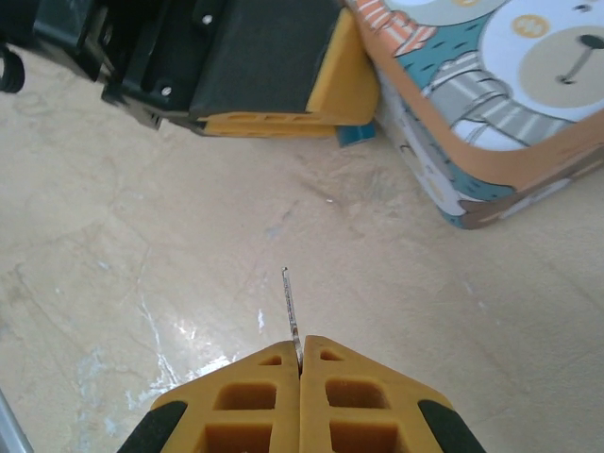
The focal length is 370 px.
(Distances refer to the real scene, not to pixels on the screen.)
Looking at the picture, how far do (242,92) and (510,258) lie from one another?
12.8cm

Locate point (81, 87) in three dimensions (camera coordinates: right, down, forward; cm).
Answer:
(-16.9, -10.5, 27.8)

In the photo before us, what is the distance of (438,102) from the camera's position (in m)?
0.102

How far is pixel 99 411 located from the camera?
19.8 centimetres

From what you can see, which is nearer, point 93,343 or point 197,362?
point 197,362

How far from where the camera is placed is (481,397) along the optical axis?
0.146 m

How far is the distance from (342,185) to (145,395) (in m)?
0.151

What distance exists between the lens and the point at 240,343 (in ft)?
0.603

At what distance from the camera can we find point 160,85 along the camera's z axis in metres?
0.104

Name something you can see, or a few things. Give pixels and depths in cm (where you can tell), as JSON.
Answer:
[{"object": "small blue padlock", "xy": [358, 136], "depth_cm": 14.7}, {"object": "beige stone-patterned table", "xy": [142, 283], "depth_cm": 21.2}, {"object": "thin dark-metal key", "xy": [289, 307]}, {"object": "orange cartoon-animal tin", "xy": [491, 113], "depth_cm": 9.8}]

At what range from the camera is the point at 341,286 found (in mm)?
175

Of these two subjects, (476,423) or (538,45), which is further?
(476,423)

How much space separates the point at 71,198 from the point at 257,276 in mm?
153

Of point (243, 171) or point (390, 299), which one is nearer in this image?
point (390, 299)

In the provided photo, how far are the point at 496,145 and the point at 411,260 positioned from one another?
0.082 metres

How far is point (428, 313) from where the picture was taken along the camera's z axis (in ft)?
0.525

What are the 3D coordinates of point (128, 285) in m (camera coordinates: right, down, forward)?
(-0.102, 0.035, 0.214)

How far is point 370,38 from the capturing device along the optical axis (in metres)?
0.114
